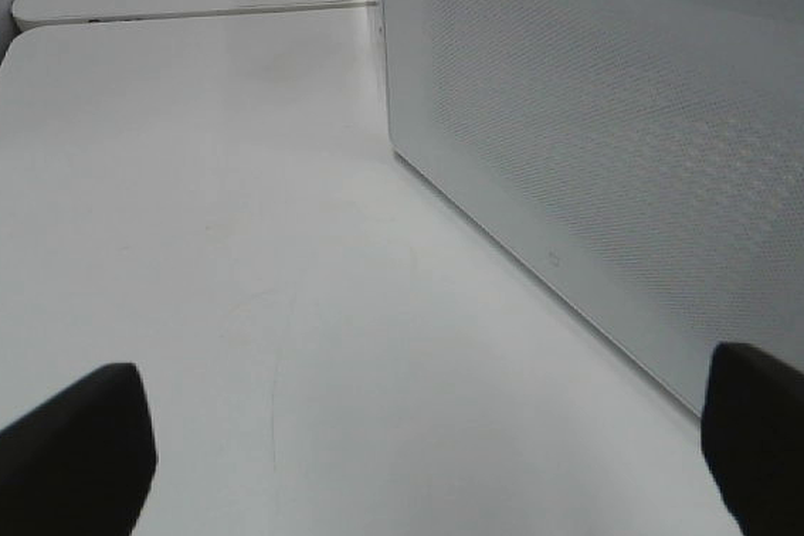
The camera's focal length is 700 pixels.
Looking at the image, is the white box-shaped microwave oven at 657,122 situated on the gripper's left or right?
Right.
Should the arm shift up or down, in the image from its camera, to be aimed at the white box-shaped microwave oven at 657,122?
Up.
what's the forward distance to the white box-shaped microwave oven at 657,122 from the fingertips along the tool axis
About 21.0 centimetres.
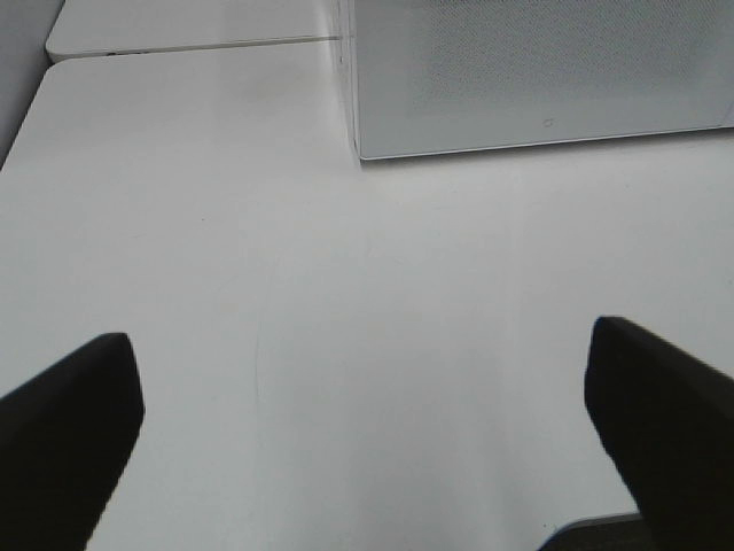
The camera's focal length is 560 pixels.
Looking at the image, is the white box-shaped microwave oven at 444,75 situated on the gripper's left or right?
Right.
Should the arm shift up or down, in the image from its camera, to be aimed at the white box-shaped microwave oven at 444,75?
Up.
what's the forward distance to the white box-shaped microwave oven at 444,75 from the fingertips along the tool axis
About 39.3 centimetres.
